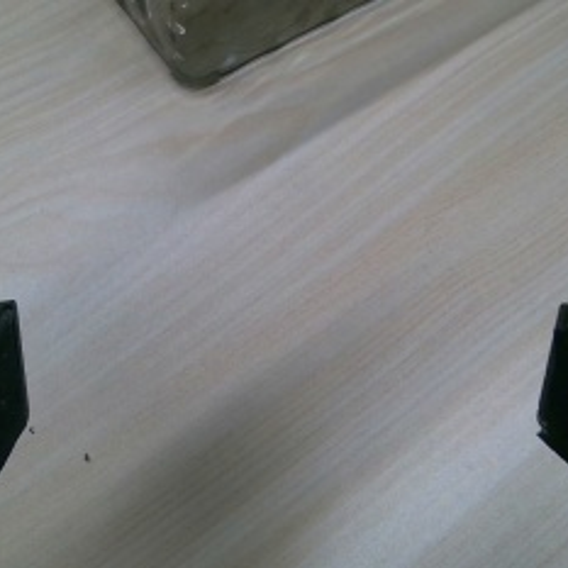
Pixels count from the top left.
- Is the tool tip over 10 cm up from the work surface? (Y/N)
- N.
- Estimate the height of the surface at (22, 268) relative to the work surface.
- 0.0 cm.
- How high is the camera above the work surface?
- 15.5 cm.
